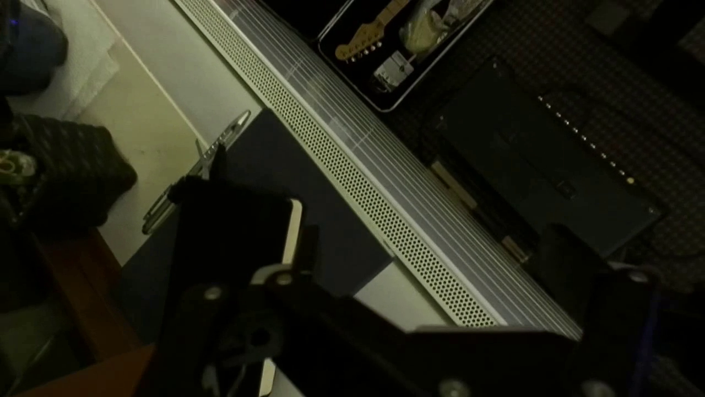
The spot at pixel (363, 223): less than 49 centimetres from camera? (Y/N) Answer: Y
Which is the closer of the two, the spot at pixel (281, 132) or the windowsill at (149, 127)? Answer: the spot at pixel (281, 132)
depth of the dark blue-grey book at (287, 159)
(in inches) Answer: 11.2 inches
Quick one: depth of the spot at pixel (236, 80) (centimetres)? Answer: 54.3 centimetres
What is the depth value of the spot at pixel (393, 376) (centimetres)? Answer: 7.3 centimetres
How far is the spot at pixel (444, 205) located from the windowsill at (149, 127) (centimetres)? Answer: 59.8 centimetres
